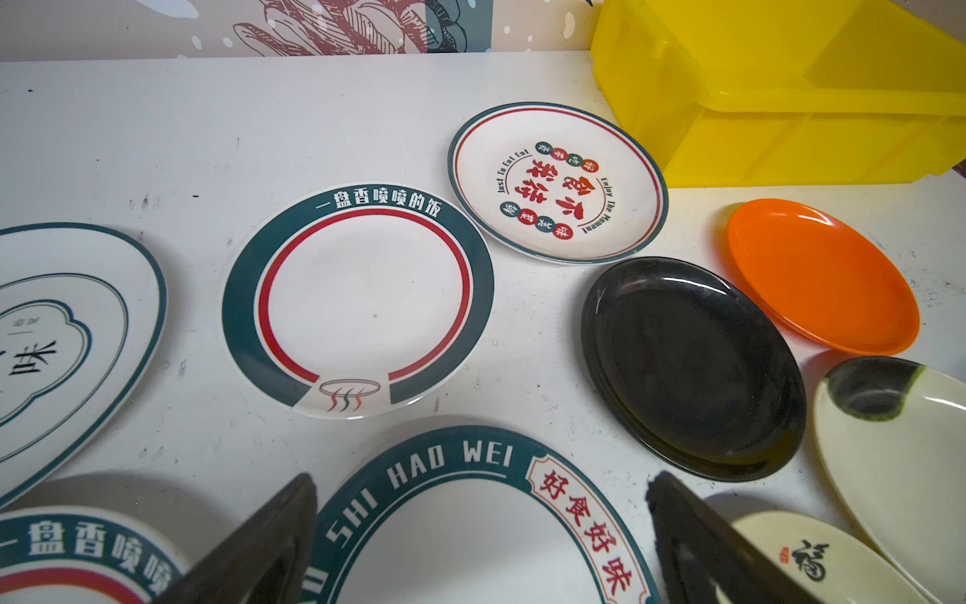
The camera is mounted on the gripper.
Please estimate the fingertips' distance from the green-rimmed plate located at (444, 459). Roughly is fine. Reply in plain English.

The straight-line distance between the gripper tips and the green-rimmed plate located at (444, 459) is 4 in.

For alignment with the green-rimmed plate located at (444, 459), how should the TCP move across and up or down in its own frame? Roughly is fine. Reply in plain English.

To line the gripper up with the green-rimmed plate located at (444, 459) in its own frame, it should move 1 in to the left and 3 in down.

